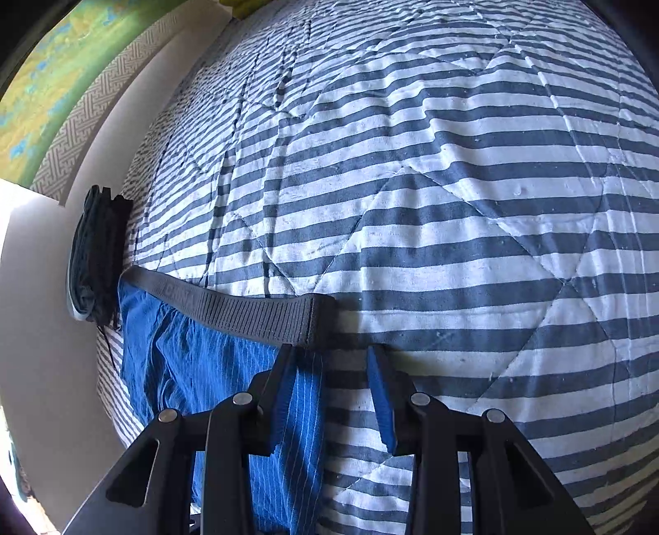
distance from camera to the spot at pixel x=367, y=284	13 centimeters
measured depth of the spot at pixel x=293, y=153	17 centimeters
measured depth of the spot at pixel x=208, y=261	21 centimeters
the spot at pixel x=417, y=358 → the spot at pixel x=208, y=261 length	19 centimeters
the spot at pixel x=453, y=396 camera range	10 centimeters
